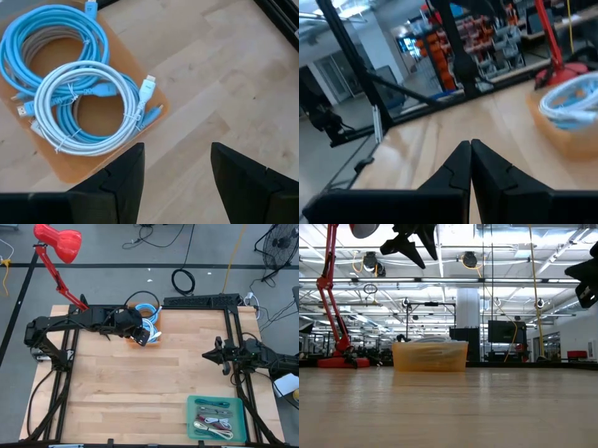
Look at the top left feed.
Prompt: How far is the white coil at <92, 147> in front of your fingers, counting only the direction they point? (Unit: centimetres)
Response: approx. 14.8 centimetres

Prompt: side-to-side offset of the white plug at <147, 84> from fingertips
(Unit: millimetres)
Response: left by 28 millimetres

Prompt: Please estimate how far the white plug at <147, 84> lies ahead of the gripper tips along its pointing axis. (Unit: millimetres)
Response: approx. 204 millimetres

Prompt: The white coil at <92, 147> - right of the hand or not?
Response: no

